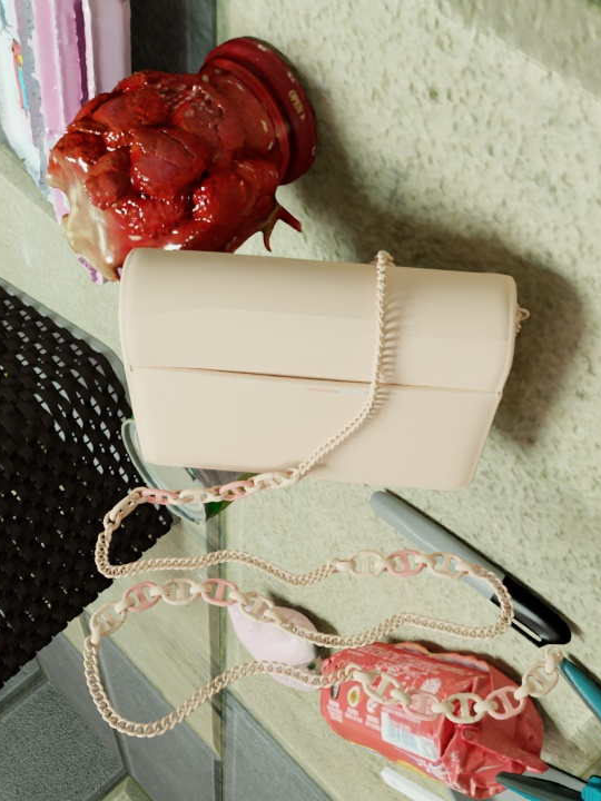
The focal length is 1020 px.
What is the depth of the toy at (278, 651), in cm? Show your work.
Edge pixels: (234, 630), (316, 630)
Real size ≈ 6.8 cm
Apparent size = 316 - 234 = 82 px
Depth = focal length * real size / apparent size = 1020 * 6.8 / 82 = 84.6 cm
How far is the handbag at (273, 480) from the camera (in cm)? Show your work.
Edge pixels: (386, 252), (386, 705)
Real size ≈ 18.0 cm
Apparent size = 705 - 252 = 453 px
Depth = focal length * real size / apparent size = 1020 * 18.0 / 453 = 40.5 cm
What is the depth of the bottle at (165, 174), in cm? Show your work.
Edge pixels: (49, 186), (308, 96)
Real size ≈ 12.2 cm
Apparent size = sqrt((308 - 49)^2 + (186 - 96)^2) = 274 px
Depth = focal length * real size / apparent size = 1020 * 12.2 / 274 = 45.4 cm
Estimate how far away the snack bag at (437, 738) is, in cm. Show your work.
Edge pixels: (322, 666), (548, 768)
Real size ≈ 16.3 cm
Apparent size = sqrt((548 - 322)^2 + (768 - 666)^2) = 248 px
Depth = focal length * real size / apparent size = 1020 * 16.3 / 248 = 67.0 cm
